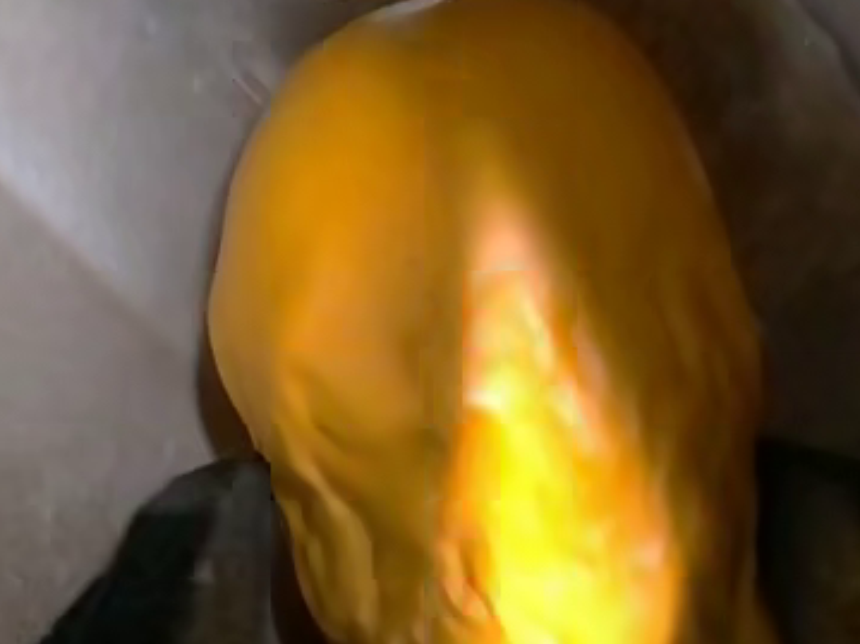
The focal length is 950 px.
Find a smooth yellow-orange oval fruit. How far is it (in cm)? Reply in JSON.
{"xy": [485, 343], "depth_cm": 7.2}
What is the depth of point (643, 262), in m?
0.076
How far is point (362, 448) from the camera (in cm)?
7.8
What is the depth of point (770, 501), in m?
0.088
